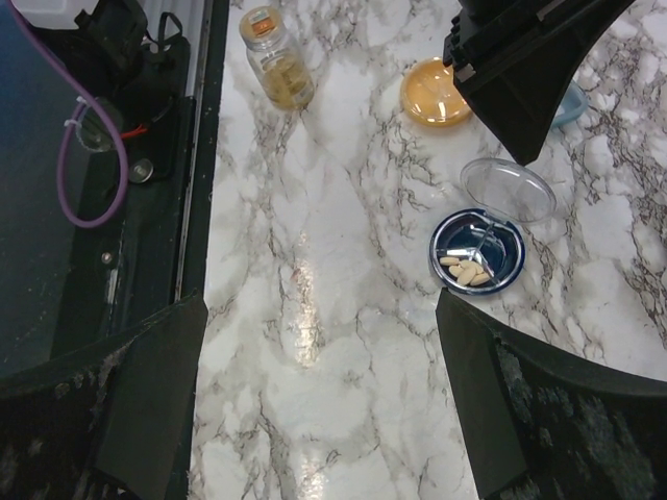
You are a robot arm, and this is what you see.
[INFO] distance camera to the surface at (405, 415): 31.8 centimetres
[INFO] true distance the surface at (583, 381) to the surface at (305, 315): 30.1 centimetres
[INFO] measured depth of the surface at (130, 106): 43.8 centimetres
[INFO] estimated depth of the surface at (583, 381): 7.1 centimetres
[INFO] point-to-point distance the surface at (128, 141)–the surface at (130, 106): 4.2 centimetres
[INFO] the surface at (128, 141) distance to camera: 46.3 centimetres
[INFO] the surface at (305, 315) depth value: 36.2 centimetres
